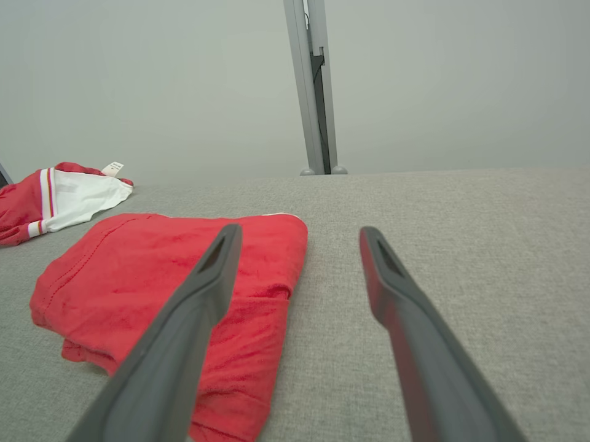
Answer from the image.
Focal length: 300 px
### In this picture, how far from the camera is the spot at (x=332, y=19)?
Approx. 0.566m

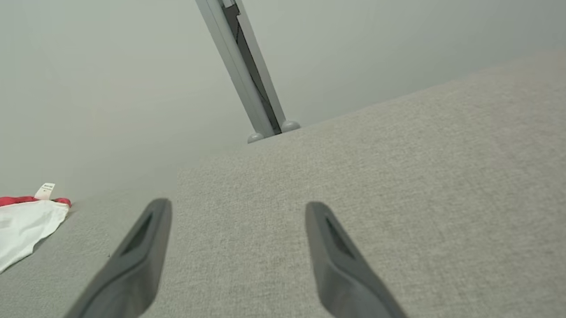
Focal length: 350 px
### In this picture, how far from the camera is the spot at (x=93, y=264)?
Approx. 0.309m

